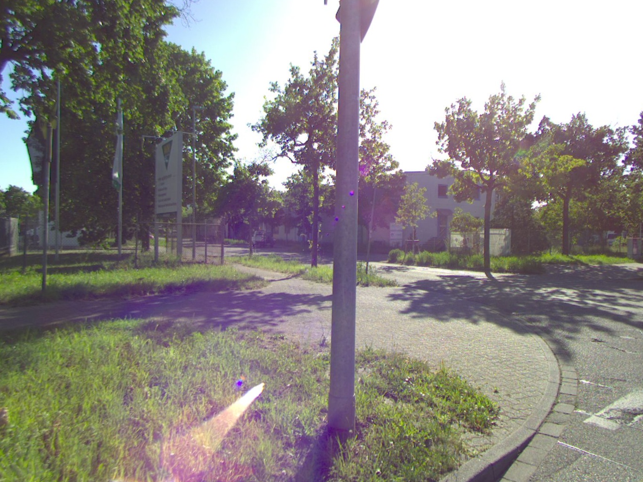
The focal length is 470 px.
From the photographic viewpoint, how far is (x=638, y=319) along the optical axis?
8684 millimetres

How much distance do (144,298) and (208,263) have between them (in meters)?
6.85

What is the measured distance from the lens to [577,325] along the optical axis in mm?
8141

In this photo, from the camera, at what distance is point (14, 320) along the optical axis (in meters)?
6.55

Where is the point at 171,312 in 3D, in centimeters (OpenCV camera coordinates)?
(-240, 110, 747)

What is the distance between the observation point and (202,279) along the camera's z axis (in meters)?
10.7

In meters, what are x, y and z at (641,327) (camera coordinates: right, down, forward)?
(5.40, 1.41, 7.94)

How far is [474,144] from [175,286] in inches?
623

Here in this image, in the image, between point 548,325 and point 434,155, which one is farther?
point 434,155

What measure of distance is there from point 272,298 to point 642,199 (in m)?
43.0

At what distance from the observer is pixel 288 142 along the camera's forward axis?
55.5ft

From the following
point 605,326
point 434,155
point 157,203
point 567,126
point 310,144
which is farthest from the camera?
point 567,126

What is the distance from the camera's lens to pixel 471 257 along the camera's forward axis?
77.3ft

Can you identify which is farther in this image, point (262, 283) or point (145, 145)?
point (145, 145)

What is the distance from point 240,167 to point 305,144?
912cm

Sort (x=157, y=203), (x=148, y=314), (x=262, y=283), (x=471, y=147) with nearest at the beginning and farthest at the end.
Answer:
(x=148, y=314) → (x=262, y=283) → (x=157, y=203) → (x=471, y=147)

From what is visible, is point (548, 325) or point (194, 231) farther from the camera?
point (194, 231)

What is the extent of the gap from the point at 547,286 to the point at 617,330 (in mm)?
6486

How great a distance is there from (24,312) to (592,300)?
38.1 ft

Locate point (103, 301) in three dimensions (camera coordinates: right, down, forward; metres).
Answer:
(-3.90, 1.04, 8.30)

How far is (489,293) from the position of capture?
12.5 m

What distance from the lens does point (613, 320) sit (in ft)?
28.3

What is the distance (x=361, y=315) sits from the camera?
27.4 feet
